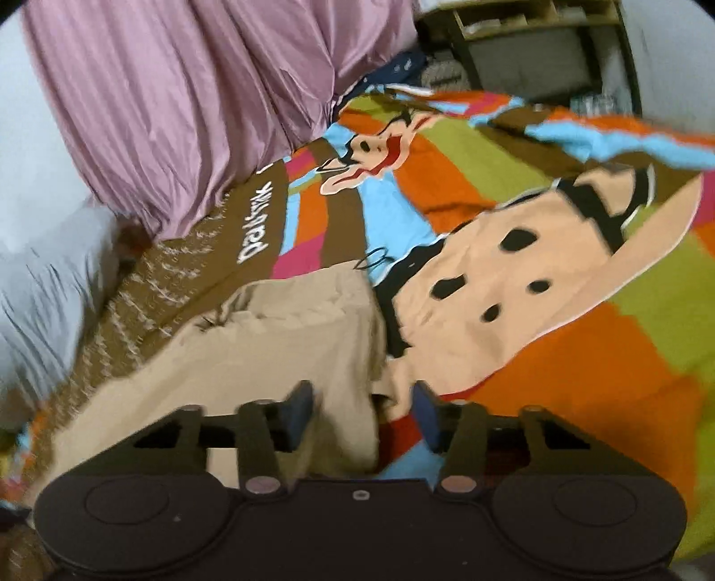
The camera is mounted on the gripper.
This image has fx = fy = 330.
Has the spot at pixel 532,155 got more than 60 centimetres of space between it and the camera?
No
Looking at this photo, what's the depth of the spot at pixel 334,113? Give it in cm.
113 centimetres
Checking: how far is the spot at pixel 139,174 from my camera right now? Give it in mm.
1063 millimetres
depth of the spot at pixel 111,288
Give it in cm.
93 centimetres
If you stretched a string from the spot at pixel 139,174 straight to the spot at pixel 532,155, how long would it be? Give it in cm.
137 centimetres
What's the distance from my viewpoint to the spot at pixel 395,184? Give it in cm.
52 centimetres
